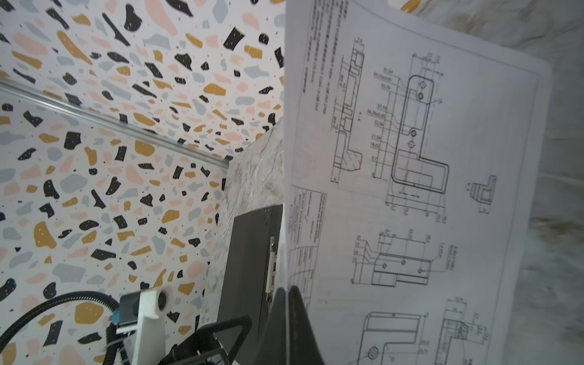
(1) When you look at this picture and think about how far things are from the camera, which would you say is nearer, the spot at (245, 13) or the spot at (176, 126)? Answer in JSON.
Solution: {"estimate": "spot at (245, 13)"}
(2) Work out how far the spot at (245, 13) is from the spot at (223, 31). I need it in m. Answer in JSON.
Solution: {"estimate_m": 0.061}
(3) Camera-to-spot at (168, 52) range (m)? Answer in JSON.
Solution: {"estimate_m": 0.464}
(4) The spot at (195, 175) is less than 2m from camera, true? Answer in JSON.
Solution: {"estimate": true}
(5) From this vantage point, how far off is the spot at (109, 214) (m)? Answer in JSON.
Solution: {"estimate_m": 0.666}
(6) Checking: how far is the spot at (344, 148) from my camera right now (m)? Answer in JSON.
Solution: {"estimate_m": 0.138}
